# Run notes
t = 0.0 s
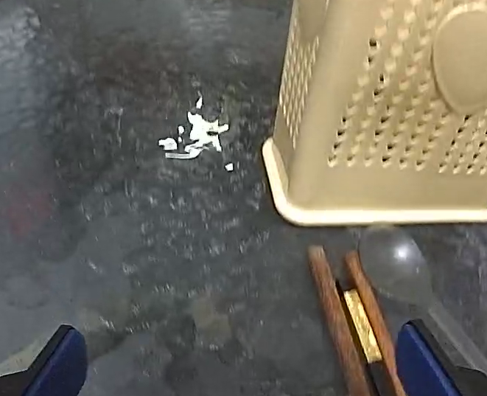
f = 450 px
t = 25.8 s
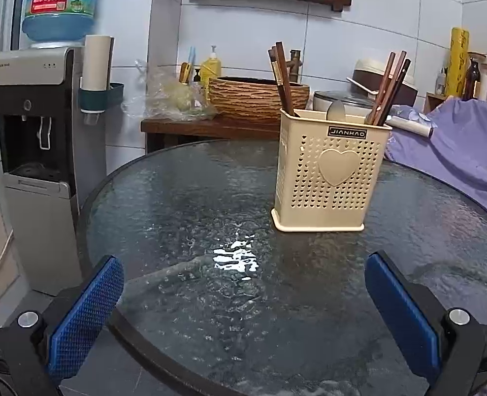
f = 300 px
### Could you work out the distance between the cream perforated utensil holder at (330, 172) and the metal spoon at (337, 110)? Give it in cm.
7.8

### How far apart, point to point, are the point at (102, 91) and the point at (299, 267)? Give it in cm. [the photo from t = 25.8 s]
76.5

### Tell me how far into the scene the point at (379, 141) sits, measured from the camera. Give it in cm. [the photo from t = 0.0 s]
18.6

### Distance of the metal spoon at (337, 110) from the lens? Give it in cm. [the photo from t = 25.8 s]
35.0

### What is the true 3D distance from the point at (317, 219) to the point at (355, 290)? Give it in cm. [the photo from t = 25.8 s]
12.7

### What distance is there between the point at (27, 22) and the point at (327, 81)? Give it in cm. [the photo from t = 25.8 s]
127.7

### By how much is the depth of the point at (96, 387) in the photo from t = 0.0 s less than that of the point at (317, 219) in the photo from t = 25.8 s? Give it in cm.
26.0

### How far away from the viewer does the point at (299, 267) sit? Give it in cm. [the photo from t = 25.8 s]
34.3

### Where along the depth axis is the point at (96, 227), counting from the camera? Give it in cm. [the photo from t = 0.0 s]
20.0

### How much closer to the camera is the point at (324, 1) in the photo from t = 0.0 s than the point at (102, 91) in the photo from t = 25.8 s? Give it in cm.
63.9

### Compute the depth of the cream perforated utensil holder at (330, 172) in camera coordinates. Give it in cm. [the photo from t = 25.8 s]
37.3

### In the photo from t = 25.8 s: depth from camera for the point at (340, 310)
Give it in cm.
28.0

